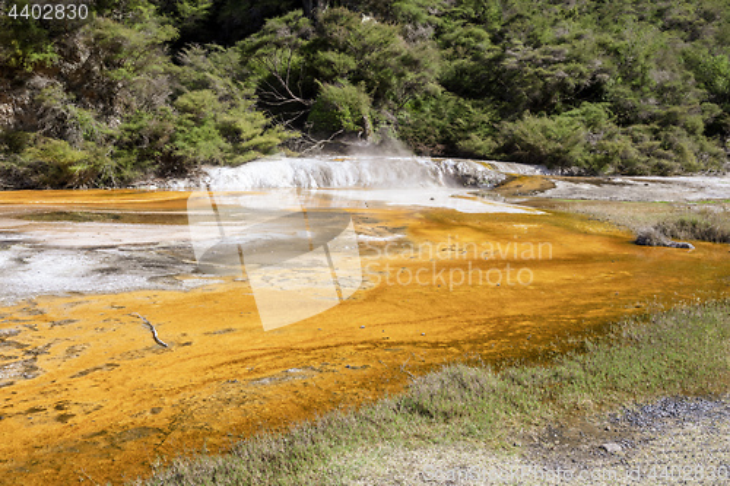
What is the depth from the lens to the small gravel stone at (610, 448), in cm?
270.5
